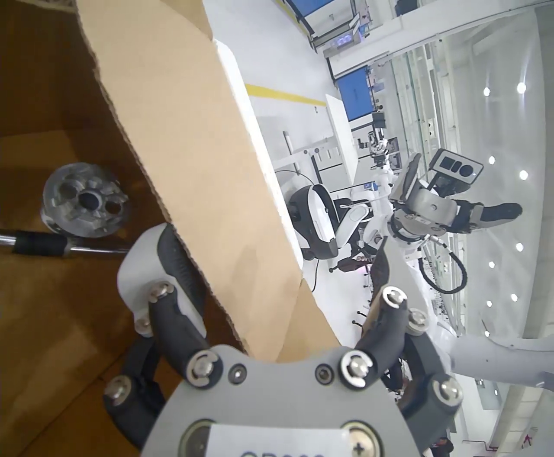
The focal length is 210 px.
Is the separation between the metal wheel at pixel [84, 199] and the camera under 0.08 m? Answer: nope
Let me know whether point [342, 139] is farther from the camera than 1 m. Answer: yep
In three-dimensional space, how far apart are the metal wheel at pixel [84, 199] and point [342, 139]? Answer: Somewhere around 1.54 m.
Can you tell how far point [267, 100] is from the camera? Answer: 2.03 m.
